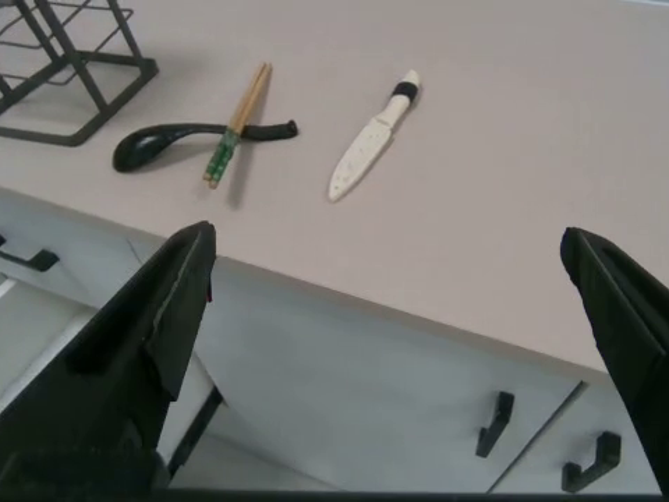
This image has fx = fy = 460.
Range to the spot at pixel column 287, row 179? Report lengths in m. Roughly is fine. About 0.41 m from the camera.
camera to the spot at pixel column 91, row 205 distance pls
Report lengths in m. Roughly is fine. Maybe 0.38 m.
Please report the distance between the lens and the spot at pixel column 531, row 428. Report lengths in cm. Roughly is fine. Its depth is about 42 cm.
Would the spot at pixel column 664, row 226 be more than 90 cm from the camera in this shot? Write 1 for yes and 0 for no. 0
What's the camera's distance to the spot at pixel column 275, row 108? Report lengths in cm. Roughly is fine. 49 cm or so.
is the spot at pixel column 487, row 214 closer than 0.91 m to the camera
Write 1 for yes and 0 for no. 1
